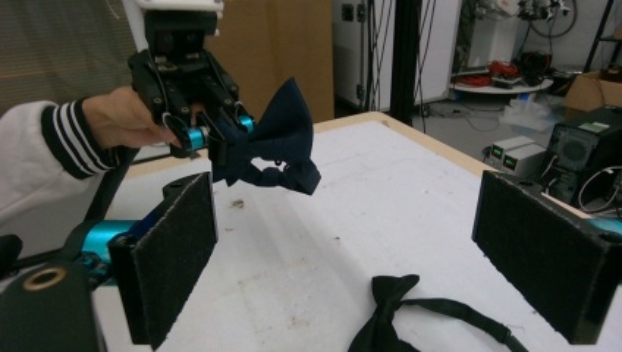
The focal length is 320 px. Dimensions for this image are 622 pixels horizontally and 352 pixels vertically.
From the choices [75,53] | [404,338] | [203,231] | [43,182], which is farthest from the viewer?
[75,53]

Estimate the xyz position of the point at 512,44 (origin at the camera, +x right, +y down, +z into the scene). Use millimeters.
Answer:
(1701, -1102, 2672)

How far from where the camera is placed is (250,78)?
73.24 inches

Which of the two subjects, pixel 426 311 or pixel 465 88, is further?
pixel 465 88

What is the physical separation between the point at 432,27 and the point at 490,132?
82.4 cm

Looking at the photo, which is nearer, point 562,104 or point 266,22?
point 266,22

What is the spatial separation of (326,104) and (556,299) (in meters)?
2.116

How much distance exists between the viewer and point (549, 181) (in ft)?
4.690

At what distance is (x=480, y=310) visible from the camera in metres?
0.281

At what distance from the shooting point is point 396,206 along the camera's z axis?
423 millimetres

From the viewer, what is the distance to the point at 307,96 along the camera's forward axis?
2047 millimetres

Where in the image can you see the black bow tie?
(386, 316)

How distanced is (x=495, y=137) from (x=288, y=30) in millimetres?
1486

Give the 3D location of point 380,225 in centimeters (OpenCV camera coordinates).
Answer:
(8.5, 6.1, 39.2)

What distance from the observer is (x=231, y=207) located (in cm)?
44.4

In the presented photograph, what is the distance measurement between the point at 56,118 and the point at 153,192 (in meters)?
0.215

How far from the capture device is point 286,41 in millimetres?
1845

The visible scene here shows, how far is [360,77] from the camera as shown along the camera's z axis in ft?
7.341
